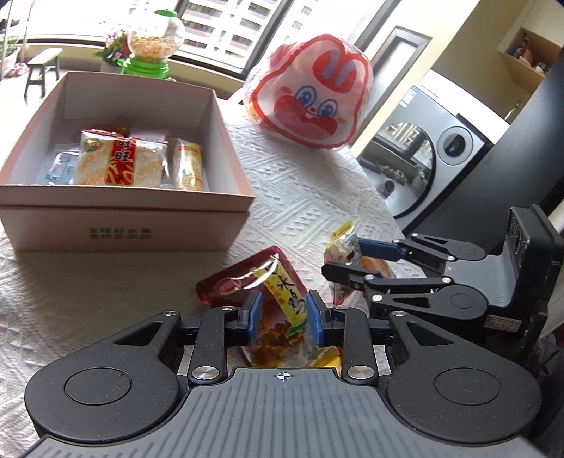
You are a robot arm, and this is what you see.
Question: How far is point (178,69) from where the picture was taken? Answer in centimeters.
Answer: The depth of point (178,69) is 151.2 cm.

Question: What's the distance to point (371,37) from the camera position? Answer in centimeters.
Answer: In camera coordinates, point (371,37) has a depth of 152.5 cm.

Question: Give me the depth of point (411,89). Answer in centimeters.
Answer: The depth of point (411,89) is 114.4 cm.

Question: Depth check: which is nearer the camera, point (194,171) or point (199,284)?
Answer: When point (194,171) and point (199,284) are compared by distance to the camera, the closer is point (199,284).

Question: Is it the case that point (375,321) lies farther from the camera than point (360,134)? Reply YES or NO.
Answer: NO

